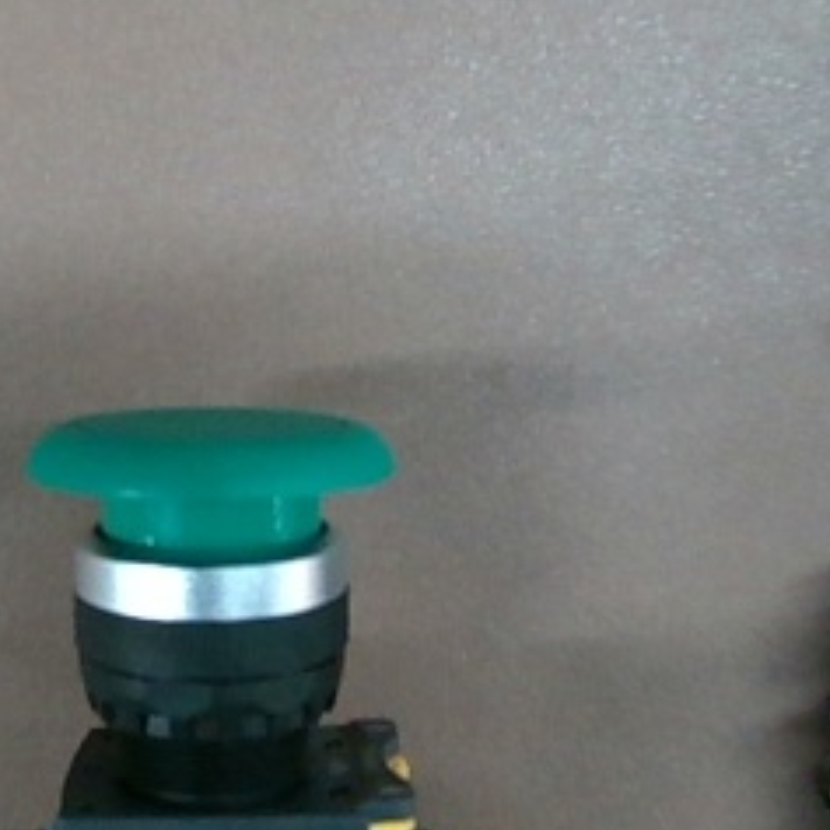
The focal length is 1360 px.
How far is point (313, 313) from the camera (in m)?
0.180
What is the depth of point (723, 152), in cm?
17.7
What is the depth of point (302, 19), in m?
0.175
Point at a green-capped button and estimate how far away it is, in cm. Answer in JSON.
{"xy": [197, 485], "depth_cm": 14.1}
